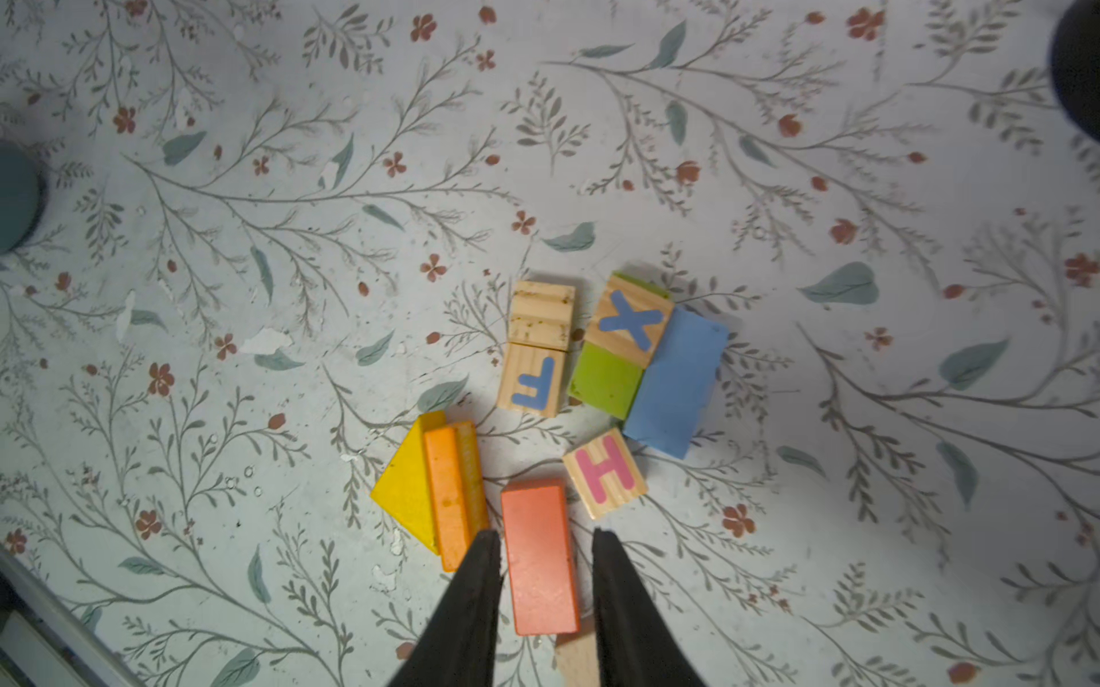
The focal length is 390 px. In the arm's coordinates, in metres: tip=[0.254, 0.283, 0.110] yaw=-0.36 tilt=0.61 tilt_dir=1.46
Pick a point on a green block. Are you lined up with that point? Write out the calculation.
Green block: pixel (605, 382)
Where the gripper would land if it went straight down: (574, 475)
Gap right in the image ~ 0.015 m
Gap up in the image ~ 0.041 m
Image right, in the arm's axes = (cos(yaw), sin(yaw)) = (cos(-0.36), sin(-0.36)) = (0.936, -0.352)
Image up, in the arm's axes = (-sin(yaw), cos(yaw)) = (0.352, 0.936)
Move = gap right * image right + gap up * image up = 0.015 * (0.936, -0.352) + 0.041 * (0.352, 0.936) = (0.028, 0.033) m
Target = tip + move = (0.254, 0.283) + (0.028, 0.033) = (0.282, 0.316) m
Length of the move = sqrt(0.028**2 + 0.033**2) = 0.043 m
Lined up (within 0.02 m)? 0.043 >= 0.02, so no
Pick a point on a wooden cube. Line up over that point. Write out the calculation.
Wooden cube: pixel (601, 466)
Where the gripper would land if it went straight down: (574, 475)
Gap right in the image ~ 0.012 m
Gap up in the image ~ 0.005 m
Image right, in the arm's axes = (cos(yaw), sin(yaw)) = (cos(-0.36), sin(-0.36)) = (0.936, -0.352)
Image up, in the arm's axes = (-sin(yaw), cos(yaw)) = (0.352, 0.936)
Move = gap right * image right + gap up * image up = 0.012 * (0.936, -0.352) + 0.005 * (0.352, 0.936) = (0.013, 0.000) m
Target = tip + move = (0.254, 0.283) + (0.013, 0.000) = (0.267, 0.283) m
Length of the move = sqrt(0.013**2 + 0.000**2) = 0.013 m
Lined up before the move (within 0.02 m)? 0.013 < 0.02, so yes
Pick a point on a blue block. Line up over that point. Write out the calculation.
Blue block: pixel (678, 382)
Where the gripper would land if it went straight down: (574, 475)
Gap right in the image ~ 0.048 m
Gap up in the image ~ 0.040 m
Image right, in the arm's axes = (cos(yaw), sin(yaw)) = (cos(-0.36), sin(-0.36)) = (0.936, -0.352)
Image up, in the arm's axes = (-sin(yaw), cos(yaw)) = (0.352, 0.936)
Move = gap right * image right + gap up * image up = 0.048 * (0.936, -0.352) + 0.040 * (0.352, 0.936) = (0.059, 0.021) m
Target = tip + move = (0.254, 0.283) + (0.059, 0.021) = (0.313, 0.304) m
Length of the move = sqrt(0.059**2 + 0.021**2) = 0.063 m
Lined up before the move (within 0.02 m)? 0.063 >= 0.02, so no
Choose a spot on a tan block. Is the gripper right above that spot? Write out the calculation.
Tan block: pixel (540, 318)
Where the gripper would land if it went straight down: (574, 475)
Gap right in the image ~ -0.016 m
Gap up in the image ~ 0.070 m
Image right, in the arm's axes = (cos(yaw), sin(yaw)) = (cos(-0.36), sin(-0.36)) = (0.936, -0.352)
Image up, in the arm's axes = (-sin(yaw), cos(yaw)) = (0.352, 0.936)
Move = gap right * image right + gap up * image up = -0.016 * (0.936, -0.352) + 0.070 * (0.352, 0.936) = (0.010, 0.071) m
Target = tip + move = (0.254, 0.283) + (0.010, 0.071) = (0.264, 0.354) m
Length of the move = sqrt(0.010**2 + 0.071**2) = 0.072 m
Lined up (within 0.02 m)? 0.072 >= 0.02, so no
